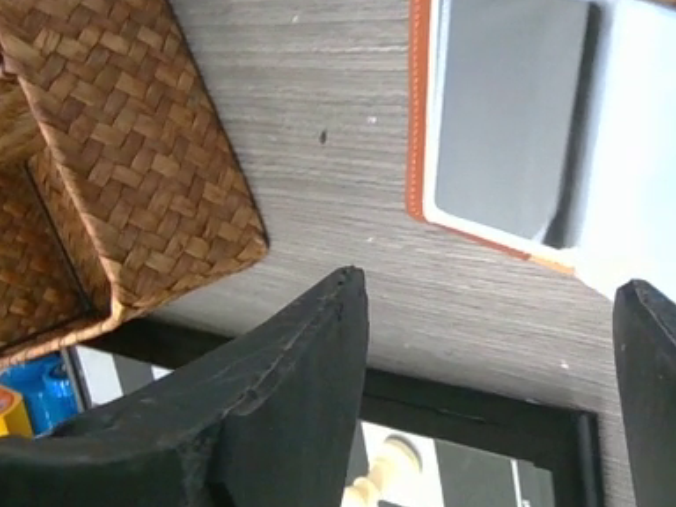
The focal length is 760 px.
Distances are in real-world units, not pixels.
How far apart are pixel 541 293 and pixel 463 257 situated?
0.116 ft

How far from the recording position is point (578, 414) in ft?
0.92

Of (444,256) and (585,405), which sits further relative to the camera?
(444,256)

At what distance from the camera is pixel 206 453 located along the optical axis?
7.5 centimetres

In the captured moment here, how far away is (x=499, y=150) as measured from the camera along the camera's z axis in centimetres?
25.7

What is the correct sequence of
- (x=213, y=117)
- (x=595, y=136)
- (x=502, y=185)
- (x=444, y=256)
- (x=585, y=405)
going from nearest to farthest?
(x=595, y=136) < (x=502, y=185) < (x=585, y=405) < (x=444, y=256) < (x=213, y=117)

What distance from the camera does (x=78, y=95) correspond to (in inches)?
13.25

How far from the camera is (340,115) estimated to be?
318 millimetres

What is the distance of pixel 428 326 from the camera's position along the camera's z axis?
1.063 ft

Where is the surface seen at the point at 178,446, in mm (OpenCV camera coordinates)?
(-13, 17, 72)

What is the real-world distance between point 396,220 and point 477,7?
0.10 meters

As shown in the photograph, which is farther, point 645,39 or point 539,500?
point 539,500

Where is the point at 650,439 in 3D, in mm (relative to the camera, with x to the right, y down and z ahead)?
(45, 27, 105)

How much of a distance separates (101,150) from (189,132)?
0.135ft

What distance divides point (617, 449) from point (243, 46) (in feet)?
0.76

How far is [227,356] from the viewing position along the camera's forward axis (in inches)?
4.19

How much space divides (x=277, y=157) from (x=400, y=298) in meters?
0.09

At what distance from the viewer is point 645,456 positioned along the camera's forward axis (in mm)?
109

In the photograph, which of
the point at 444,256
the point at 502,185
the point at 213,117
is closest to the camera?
the point at 502,185

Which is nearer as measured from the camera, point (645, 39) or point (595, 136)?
point (645, 39)

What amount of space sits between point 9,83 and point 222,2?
9.2cm

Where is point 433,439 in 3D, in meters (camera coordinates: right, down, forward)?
(0.037, 0.070, 0.290)

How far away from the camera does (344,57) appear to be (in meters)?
0.31
